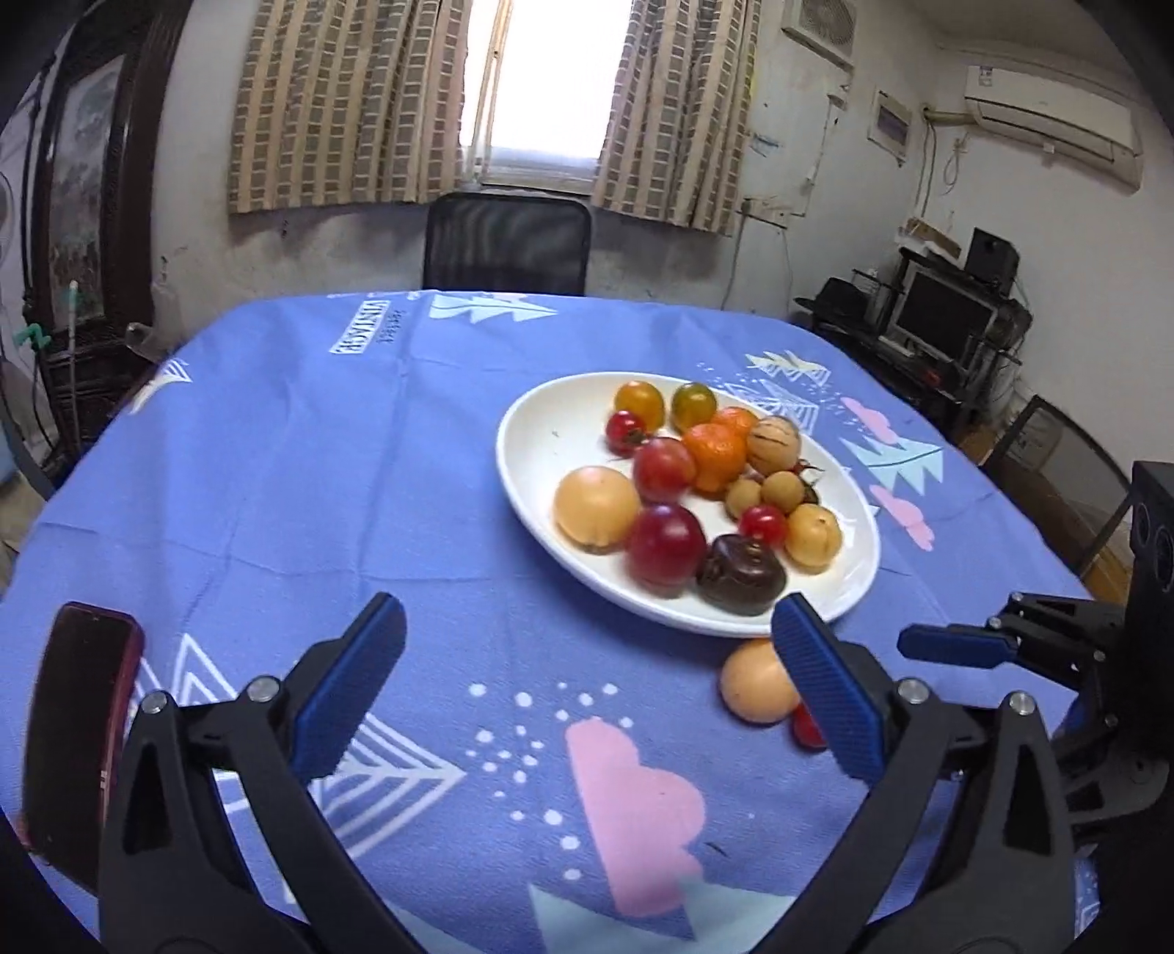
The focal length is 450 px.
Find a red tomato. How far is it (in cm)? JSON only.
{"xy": [666, 541], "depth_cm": 20.4}
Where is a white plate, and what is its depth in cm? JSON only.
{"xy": [552, 432], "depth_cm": 31.6}
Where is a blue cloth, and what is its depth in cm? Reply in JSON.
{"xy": [307, 461], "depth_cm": 25.5}
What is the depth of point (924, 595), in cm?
24.7
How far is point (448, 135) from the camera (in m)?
0.931
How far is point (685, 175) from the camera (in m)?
1.056
